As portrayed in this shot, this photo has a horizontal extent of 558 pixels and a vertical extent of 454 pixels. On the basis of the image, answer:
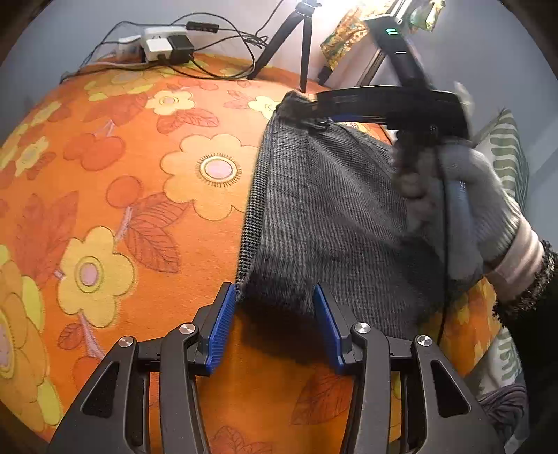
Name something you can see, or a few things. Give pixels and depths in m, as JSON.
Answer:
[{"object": "orange flowered cloth", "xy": [140, 196], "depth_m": 0.145}]

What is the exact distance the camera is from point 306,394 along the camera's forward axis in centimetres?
11.4

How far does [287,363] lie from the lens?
123 millimetres

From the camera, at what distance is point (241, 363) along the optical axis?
114mm

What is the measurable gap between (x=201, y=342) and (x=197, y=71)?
396 millimetres

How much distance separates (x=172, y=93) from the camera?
0.22m

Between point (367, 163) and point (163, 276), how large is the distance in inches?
9.11

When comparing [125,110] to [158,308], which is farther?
[125,110]

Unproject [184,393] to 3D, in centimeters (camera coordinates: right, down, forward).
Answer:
(-2.6, 4.5, 4.4)

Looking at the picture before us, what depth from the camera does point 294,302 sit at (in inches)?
4.39

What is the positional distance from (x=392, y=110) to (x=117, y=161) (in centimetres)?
23.3

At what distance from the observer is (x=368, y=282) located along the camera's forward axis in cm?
14.7

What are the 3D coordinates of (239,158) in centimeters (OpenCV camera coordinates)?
(-3.5, -7.2, 19.8)

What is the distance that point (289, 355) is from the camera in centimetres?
12.6

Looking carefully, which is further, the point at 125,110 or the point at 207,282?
the point at 125,110

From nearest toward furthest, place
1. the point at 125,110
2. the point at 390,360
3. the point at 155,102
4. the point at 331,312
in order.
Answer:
the point at 390,360
the point at 331,312
the point at 125,110
the point at 155,102

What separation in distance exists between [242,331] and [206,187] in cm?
11.5

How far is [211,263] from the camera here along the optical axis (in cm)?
14.1
